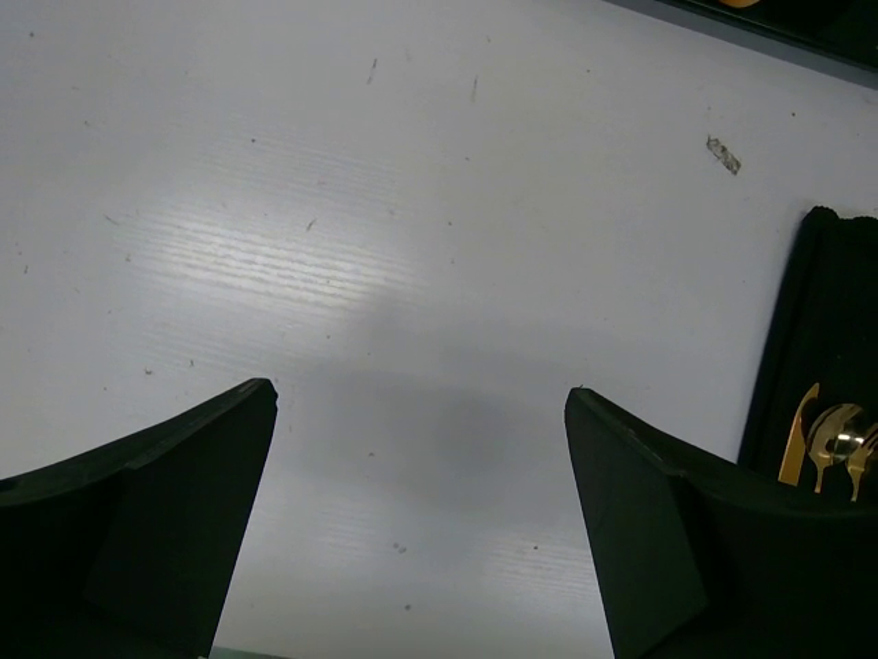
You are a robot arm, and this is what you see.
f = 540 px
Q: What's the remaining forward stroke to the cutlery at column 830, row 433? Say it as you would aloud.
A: ninety-six millimetres
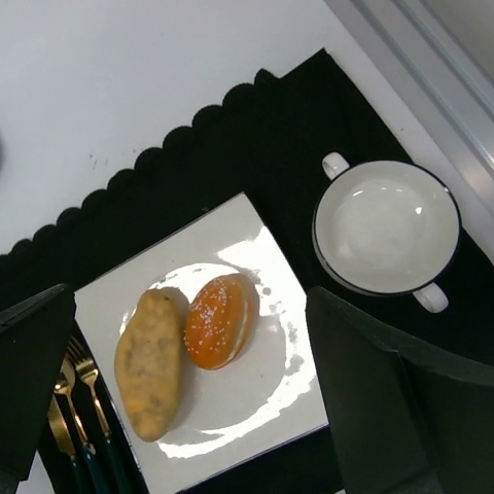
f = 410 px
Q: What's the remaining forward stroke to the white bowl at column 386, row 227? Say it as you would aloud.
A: one hundred forty-eight millimetres
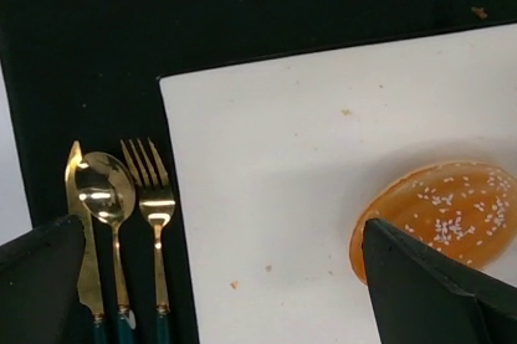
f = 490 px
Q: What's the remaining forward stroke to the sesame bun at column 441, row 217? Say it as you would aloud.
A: thirty-seven millimetres
